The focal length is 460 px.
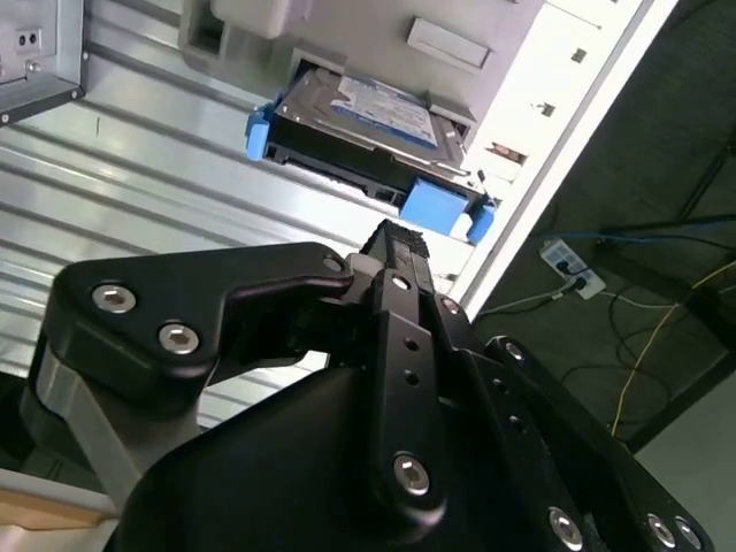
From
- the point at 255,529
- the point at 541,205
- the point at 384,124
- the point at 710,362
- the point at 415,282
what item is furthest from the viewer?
the point at 710,362

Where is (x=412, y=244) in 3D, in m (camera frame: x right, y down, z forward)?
(0.017, -0.010, 0.164)

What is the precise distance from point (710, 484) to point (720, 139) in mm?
1099

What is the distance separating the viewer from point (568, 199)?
1.239 meters

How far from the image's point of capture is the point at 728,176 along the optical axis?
1178 millimetres

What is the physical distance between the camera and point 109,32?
31.7 cm

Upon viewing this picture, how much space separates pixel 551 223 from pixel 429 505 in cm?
133.2

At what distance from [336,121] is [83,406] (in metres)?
0.168

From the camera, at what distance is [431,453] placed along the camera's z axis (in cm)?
7.1

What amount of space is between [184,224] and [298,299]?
0.329m

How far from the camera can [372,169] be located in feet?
0.672

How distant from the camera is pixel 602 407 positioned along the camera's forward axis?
1657 millimetres

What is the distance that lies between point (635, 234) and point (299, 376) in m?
1.124

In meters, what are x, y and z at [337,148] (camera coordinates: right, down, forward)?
(-0.013, -0.054, 0.200)

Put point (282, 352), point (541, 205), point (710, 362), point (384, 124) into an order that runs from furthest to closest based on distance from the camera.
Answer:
point (710, 362), point (541, 205), point (384, 124), point (282, 352)

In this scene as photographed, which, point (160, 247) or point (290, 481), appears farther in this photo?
point (160, 247)

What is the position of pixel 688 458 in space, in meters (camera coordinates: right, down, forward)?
(1.114, 0.643, 1.558)

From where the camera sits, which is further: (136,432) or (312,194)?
(312,194)

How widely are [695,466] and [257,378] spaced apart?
1697mm

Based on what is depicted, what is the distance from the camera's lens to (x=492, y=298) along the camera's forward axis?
143.2 cm

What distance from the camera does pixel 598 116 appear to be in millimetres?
338

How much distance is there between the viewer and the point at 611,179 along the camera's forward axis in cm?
120.6

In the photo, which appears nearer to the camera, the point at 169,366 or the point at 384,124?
the point at 169,366
